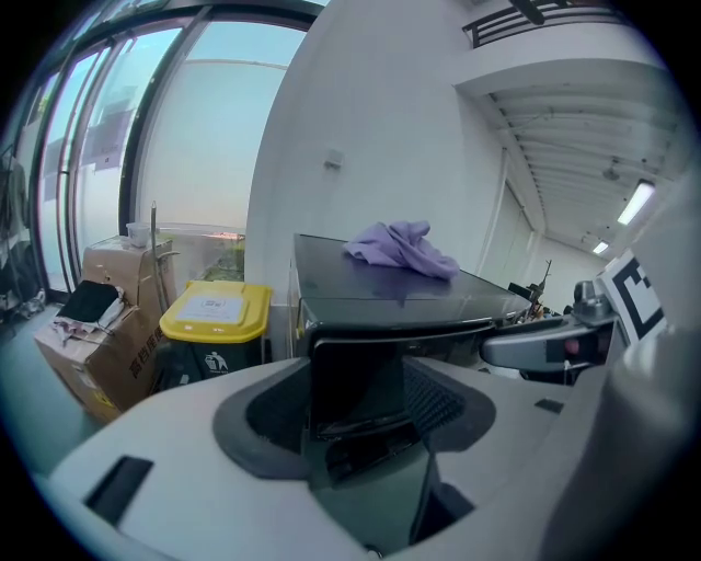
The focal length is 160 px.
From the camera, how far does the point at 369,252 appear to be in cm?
29.7

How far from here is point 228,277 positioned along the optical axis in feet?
3.075

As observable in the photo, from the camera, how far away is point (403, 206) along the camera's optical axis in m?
1.008

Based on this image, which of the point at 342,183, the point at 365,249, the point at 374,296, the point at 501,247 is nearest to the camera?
the point at 374,296

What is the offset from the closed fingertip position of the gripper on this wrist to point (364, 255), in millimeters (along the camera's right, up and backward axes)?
(11, 95, -185)

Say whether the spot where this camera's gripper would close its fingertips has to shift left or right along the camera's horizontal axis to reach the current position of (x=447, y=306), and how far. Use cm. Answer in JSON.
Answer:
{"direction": "right", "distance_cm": 7.9}

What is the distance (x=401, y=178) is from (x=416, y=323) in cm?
108.4

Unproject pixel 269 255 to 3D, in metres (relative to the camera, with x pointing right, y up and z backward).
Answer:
(-0.420, 0.115, -0.770)

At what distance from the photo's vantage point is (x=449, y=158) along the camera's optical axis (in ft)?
3.359

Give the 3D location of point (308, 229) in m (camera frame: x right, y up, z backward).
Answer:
(-0.235, 0.254, -0.814)

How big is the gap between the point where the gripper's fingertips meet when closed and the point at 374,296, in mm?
45

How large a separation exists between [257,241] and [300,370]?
0.809 metres

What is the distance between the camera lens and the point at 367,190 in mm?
869

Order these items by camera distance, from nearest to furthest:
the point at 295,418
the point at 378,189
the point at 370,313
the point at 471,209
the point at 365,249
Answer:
the point at 295,418, the point at 370,313, the point at 365,249, the point at 378,189, the point at 471,209

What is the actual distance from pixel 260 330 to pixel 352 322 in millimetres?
517

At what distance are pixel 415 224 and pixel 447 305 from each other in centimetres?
20.7

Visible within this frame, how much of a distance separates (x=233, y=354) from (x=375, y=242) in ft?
1.863

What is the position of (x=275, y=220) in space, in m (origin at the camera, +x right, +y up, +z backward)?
(-0.378, 0.280, -0.727)

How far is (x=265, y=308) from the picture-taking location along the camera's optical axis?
0.597m

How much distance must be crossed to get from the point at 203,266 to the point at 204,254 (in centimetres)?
8.6

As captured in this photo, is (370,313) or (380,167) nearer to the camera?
(370,313)

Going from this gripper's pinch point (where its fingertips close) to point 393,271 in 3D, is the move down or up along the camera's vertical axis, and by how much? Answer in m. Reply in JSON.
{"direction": "up", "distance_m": 0.067}

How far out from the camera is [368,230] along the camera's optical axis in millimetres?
333

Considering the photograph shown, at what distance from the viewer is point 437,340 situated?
112mm

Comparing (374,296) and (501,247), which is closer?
(374,296)

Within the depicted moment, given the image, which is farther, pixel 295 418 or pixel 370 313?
pixel 370 313

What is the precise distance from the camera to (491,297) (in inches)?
7.71
